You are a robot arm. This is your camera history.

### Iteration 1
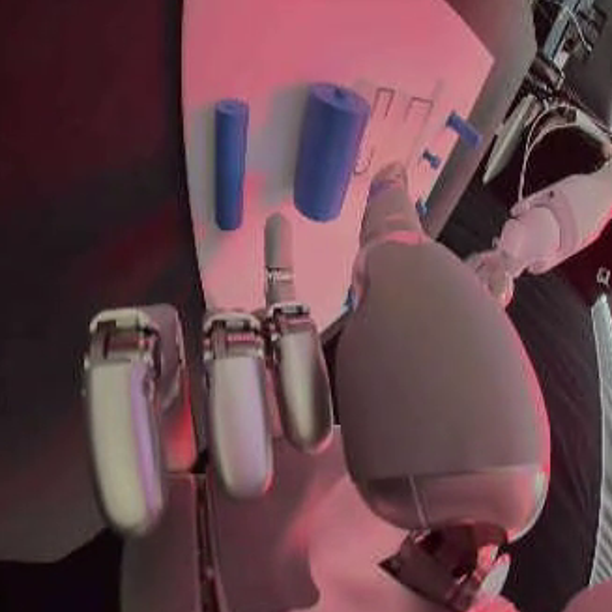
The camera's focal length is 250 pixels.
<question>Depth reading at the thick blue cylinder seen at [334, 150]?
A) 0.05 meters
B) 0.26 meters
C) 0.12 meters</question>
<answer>C</answer>
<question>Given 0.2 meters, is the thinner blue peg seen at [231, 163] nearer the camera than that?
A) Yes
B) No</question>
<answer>A</answer>

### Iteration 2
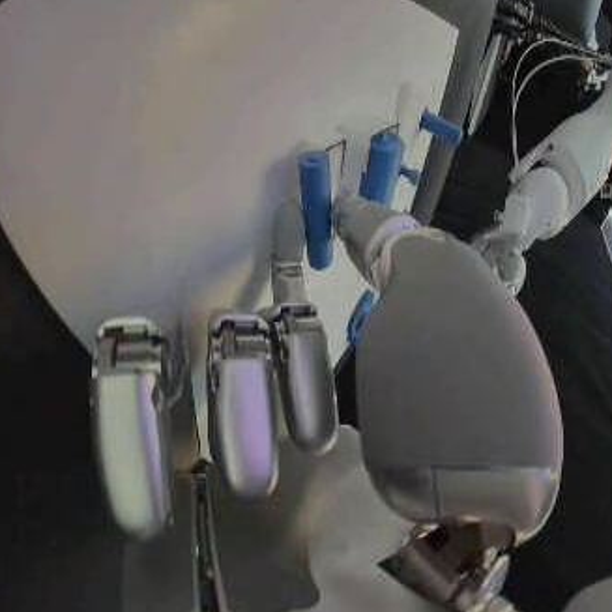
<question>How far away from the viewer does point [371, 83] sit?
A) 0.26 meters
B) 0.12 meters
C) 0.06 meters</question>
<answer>B</answer>
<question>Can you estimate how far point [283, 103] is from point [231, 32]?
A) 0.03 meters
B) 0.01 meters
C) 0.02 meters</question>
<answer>A</answer>
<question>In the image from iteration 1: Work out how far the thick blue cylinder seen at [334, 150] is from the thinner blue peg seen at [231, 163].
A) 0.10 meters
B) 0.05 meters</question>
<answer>B</answer>
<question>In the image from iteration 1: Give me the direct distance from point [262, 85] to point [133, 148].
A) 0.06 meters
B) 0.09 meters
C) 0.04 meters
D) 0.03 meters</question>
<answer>A</answer>
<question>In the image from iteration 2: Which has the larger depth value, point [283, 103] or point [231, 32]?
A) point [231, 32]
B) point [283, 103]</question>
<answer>B</answer>
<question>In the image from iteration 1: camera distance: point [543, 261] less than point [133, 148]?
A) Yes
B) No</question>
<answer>B</answer>
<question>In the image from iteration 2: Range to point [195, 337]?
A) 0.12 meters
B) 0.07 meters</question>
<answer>A</answer>
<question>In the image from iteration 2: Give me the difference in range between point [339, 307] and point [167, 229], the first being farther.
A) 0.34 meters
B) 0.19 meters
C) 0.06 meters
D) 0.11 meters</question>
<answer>B</answer>
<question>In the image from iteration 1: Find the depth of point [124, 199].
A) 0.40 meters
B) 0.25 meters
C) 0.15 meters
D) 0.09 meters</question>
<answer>D</answer>
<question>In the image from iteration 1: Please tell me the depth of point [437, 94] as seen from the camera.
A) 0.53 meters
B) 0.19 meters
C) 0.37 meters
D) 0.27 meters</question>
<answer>B</answer>
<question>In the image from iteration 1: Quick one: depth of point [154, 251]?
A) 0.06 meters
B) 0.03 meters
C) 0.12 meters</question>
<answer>C</answer>
